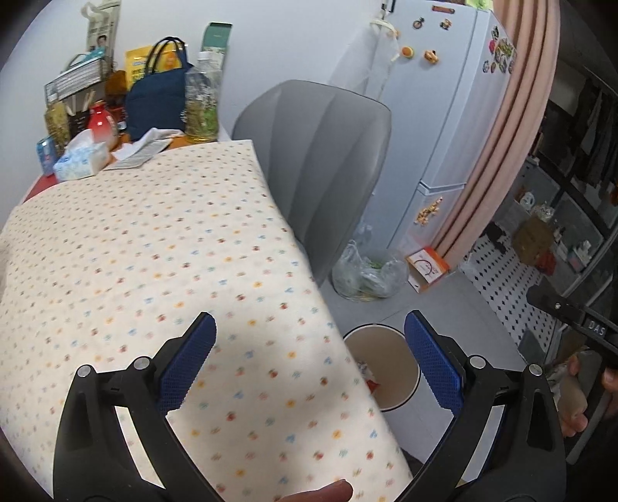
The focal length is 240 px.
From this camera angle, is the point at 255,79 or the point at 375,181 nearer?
the point at 375,181

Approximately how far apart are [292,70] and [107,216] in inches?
36.40

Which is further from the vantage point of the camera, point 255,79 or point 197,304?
point 255,79

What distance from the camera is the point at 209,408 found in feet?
0.512

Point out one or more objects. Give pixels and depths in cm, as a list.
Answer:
- dark blue bag [154,104]: 42.5 cm
- dotted tablecloth [154,251]: 25.8 cm

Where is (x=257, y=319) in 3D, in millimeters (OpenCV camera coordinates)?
(-52, 72, 229)

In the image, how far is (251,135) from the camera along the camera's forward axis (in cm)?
64.9

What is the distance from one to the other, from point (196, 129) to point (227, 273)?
16.59 inches

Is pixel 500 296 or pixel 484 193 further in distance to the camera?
pixel 500 296

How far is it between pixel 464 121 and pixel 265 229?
2.899 ft

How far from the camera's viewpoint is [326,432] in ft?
0.522

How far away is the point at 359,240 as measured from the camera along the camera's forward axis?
3.957 feet

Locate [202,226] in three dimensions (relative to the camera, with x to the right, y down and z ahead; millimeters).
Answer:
(-148, -29, 305)

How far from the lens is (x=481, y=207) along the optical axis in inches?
41.25

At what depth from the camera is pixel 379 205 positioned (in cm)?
117.3

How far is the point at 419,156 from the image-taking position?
2.893 ft

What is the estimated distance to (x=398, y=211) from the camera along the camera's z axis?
3.534 feet

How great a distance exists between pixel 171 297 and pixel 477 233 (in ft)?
4.752
